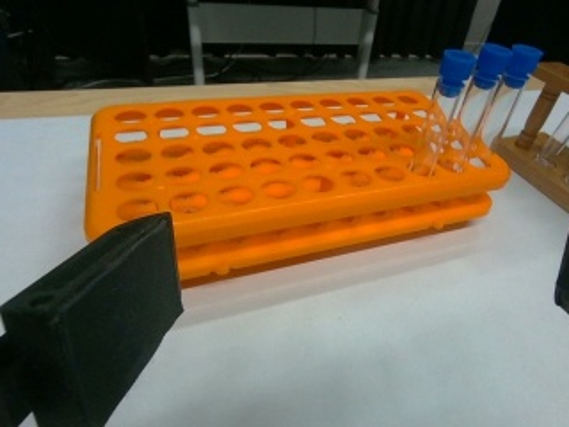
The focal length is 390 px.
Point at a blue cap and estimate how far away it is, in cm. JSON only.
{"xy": [525, 56], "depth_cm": 20.5}
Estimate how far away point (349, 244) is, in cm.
22.7
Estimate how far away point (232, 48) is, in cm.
202.1
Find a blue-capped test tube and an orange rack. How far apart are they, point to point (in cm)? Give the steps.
Blue-capped test tube: pixel (457, 63), depth ≈ 18.7 cm
Orange rack: pixel (281, 182), depth ≈ 20.9 cm
Difference across the image ≈ 10.5 cm
Depth difference = 20.9 − 18.7 = 2.2 cm
Total distance = √(difference across the image² + depth difference²) = √(10.5² + 2.2²) = 10.7 cm
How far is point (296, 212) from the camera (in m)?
0.196
